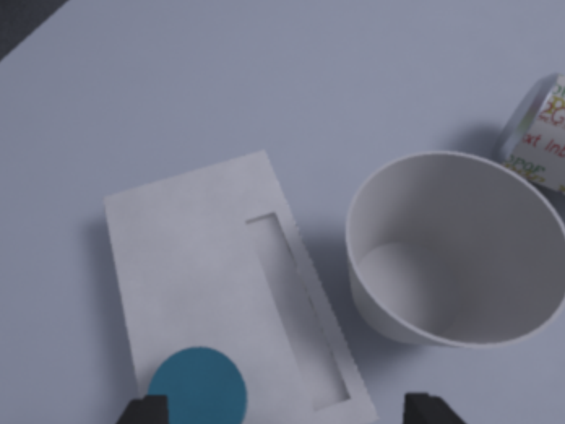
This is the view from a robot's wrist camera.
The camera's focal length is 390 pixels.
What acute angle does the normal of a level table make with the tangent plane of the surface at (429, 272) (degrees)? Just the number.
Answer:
90
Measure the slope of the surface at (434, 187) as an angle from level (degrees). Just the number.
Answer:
78
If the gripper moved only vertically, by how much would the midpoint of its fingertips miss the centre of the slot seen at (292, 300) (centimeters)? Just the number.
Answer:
5.3
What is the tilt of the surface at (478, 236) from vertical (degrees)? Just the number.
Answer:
13
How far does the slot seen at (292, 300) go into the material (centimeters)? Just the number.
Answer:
0.5
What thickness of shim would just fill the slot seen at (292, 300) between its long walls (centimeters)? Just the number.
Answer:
1.6
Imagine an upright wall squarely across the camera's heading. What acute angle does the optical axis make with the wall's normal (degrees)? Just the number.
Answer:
60
